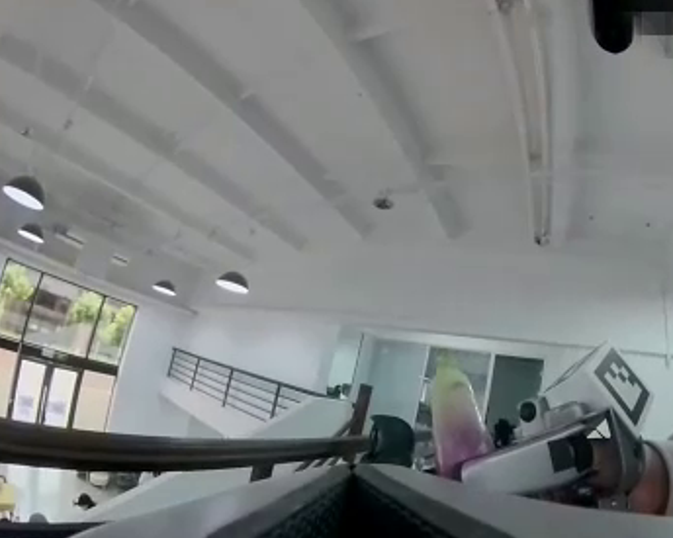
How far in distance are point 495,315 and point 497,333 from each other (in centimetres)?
22.6

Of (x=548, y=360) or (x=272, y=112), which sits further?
(x=548, y=360)

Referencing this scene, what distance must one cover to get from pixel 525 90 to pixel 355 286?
3465 mm

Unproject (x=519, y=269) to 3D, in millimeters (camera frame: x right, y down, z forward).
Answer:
(2289, -60, 3348)

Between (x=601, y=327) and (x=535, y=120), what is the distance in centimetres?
230.8

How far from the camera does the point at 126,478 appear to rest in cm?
466.7

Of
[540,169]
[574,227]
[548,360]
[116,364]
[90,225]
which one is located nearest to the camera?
[540,169]

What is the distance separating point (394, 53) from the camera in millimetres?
2110

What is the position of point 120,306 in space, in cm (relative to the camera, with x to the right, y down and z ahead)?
(-547.6, 76.8, 655.8)

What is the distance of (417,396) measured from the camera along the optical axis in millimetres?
4984

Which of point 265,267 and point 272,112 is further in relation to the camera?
point 265,267

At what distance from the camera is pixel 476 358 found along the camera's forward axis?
4746mm

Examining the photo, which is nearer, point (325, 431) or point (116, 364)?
point (325, 431)

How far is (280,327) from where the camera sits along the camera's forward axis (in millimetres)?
5429

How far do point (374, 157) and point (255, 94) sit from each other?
1443 mm

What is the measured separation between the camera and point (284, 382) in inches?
192.04

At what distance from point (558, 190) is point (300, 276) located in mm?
4221

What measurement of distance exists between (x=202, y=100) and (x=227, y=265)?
4179 mm

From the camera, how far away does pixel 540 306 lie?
9.885 ft

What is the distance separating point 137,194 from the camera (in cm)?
454.5

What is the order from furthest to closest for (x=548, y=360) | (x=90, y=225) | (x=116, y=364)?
(x=116, y=364) → (x=90, y=225) → (x=548, y=360)

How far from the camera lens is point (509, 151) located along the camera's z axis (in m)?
2.541

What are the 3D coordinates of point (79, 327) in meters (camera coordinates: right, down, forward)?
(-6.212, 1.170, 5.780)
